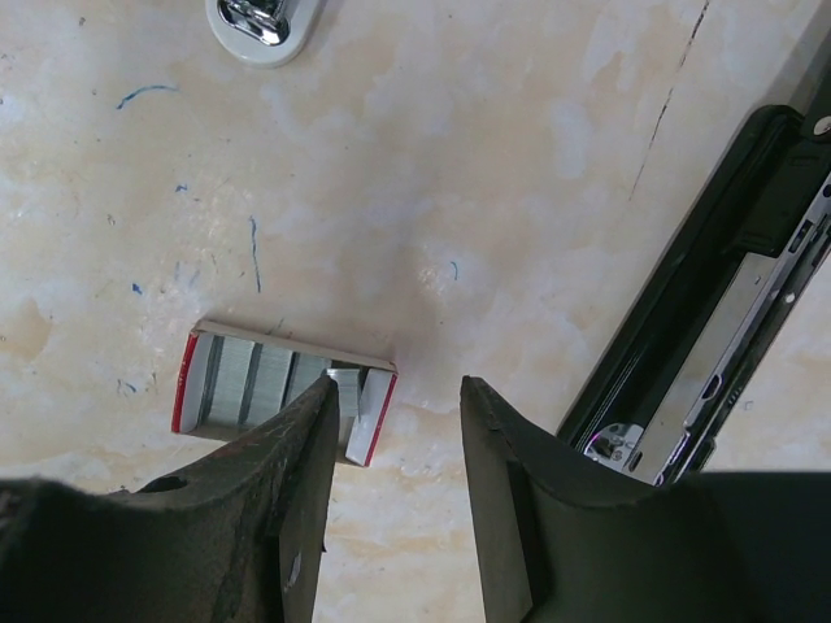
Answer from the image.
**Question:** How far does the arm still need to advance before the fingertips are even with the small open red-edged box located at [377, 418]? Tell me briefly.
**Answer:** Approximately 10mm.

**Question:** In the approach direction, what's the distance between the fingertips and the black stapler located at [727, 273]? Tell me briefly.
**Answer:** Close to 43mm.

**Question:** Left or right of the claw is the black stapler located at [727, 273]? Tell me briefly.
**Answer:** Should be right.

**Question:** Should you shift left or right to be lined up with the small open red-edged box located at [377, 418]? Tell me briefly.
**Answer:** Left, no doubt.

